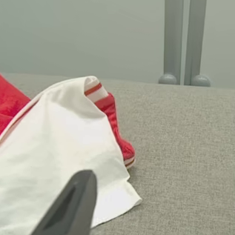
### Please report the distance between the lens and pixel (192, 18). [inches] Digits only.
28.4

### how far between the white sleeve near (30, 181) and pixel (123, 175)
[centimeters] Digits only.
6.7

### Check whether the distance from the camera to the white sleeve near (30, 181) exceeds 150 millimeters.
Yes.

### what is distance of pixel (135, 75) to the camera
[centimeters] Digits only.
80.6

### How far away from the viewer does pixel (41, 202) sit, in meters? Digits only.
0.248

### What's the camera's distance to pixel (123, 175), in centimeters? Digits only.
27.2

